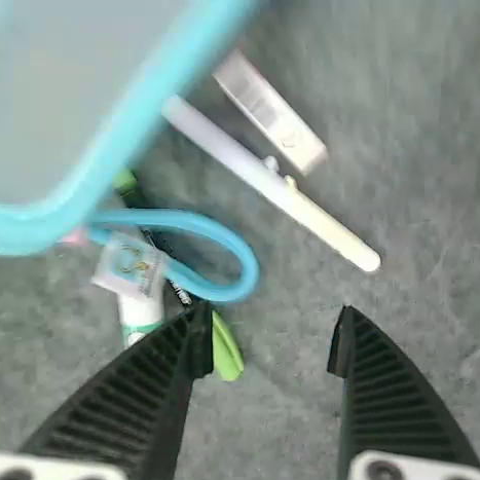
check: width of the small white block-shaped eraser located at x=269, y=111 < 0.0077 metres? Answer in JSON. -> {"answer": false}
How far off is the small white block-shaped eraser located at x=269, y=111 from whoever took this picture, in m? Answer in JSON. -> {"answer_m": 0.224}
Longest visible extent of the small white block-shaped eraser located at x=269, y=111, in m? Answer in JSON. -> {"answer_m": 0.066}
Give the depth of the slim white pen located at x=275, y=190 relative to the camera. Give it in m. Answer in JSON. -> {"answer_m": 0.230}
